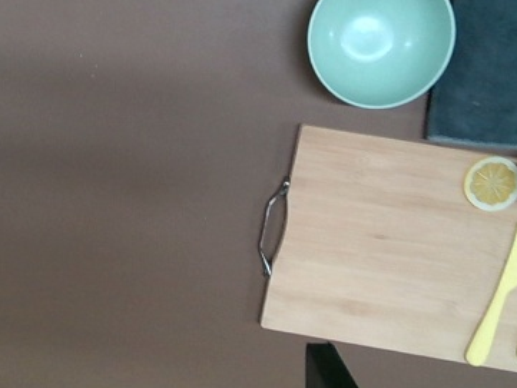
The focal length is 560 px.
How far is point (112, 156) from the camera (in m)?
0.607
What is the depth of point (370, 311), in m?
0.612
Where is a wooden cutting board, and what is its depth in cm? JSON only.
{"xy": [388, 262], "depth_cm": 59.9}
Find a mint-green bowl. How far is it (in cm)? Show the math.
Location: (383, 23)
Endpoints: (308, 35), (454, 35)
Span in pixels = 454 - 308 = 146 px
Real span: about 13.2 cm
Distance = focal length * real span / span in pixels = 560 * 13.2 / 146 = 50.6 cm
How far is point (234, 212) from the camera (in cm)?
60.9
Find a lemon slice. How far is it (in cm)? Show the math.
Location: (494, 178)
Endpoints: (493, 156), (493, 211)
Span in pixels = 211 - 156 = 55 px
Real span: about 5.8 cm
Distance = focal length * real span / span in pixels = 560 * 5.8 / 55 = 59.1 cm
